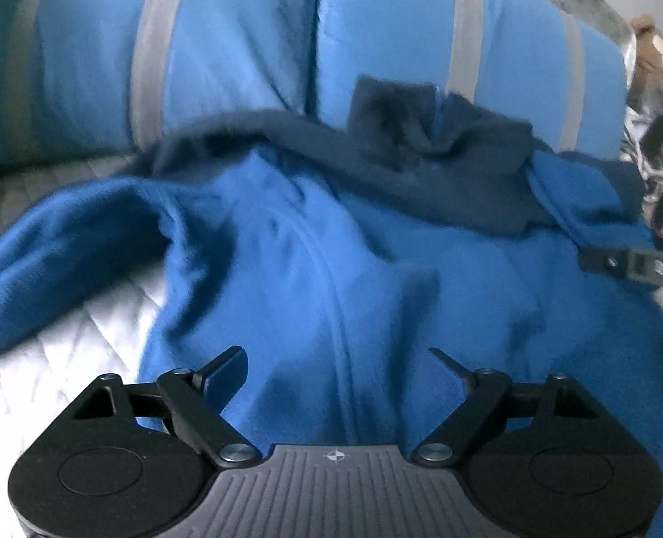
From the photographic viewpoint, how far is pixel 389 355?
0.184 m

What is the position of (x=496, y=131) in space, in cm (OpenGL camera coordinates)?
(18.2, 15.4, -31.6)

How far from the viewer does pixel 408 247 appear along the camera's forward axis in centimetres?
29.4

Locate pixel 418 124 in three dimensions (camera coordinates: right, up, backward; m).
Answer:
(0.096, 0.162, -0.339)

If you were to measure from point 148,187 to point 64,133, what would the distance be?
261mm

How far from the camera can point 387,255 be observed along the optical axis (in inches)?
11.09

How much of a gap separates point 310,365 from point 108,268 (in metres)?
0.162

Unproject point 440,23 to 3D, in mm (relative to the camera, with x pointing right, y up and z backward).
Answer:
(139, 317, -325)

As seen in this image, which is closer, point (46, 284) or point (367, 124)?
point (46, 284)

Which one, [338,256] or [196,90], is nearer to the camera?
[338,256]

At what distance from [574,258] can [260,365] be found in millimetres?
345

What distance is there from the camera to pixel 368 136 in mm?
328

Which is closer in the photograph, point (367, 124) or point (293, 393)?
point (293, 393)

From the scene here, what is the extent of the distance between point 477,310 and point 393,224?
125mm

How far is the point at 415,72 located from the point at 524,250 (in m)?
0.252

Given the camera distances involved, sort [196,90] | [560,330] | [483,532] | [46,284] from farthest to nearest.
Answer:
[196,90], [560,330], [46,284], [483,532]

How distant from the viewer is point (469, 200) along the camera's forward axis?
0.330 metres

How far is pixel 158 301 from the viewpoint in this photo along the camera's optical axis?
0.683 feet

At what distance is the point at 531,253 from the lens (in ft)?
1.021

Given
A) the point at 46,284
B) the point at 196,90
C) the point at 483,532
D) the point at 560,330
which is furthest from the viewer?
the point at 196,90

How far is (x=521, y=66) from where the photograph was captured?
0.355 meters

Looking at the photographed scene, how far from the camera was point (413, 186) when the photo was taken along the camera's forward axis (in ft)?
1.064

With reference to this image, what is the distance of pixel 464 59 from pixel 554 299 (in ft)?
1.041
